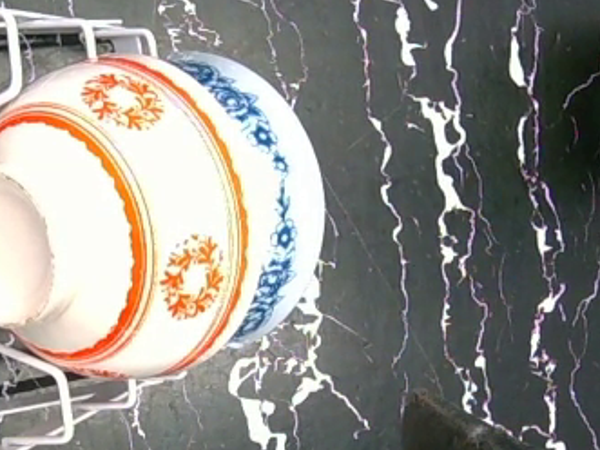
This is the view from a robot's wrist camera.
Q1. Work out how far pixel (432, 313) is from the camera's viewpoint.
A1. 0.407 metres, roughly.

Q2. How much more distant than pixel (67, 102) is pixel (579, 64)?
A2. It's 0.232 metres farther away.

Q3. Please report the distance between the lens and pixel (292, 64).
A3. It's roughly 0.360 metres from the lens.

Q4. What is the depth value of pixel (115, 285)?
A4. Pixel (115, 285) sits about 0.198 metres away.

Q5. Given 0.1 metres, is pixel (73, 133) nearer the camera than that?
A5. no

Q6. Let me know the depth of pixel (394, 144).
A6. It's about 0.388 metres away.

